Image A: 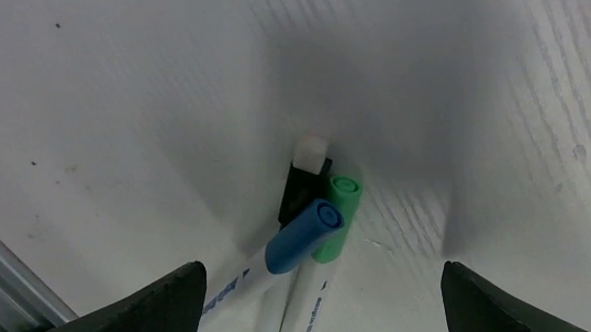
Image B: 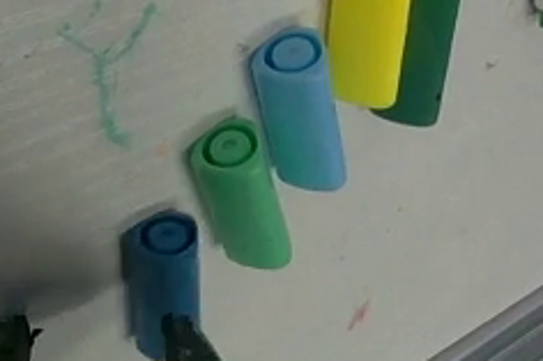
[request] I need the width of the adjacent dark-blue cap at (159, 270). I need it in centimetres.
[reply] roughly 1.3 centimetres
